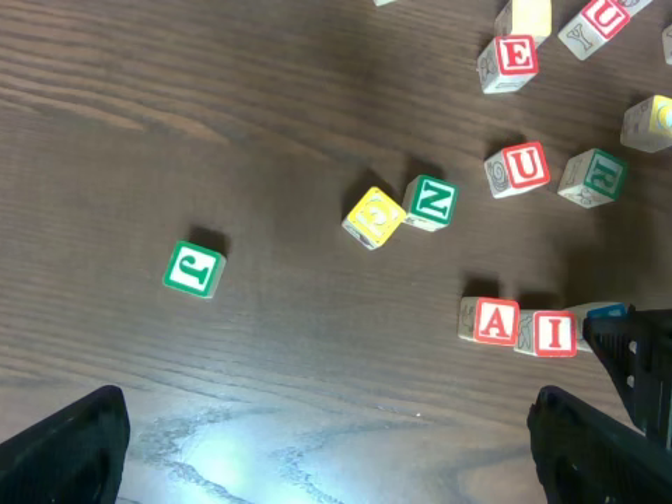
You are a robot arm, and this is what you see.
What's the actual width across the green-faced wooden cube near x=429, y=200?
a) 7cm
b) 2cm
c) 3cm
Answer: c
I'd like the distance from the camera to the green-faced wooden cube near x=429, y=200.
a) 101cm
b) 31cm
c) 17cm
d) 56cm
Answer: b
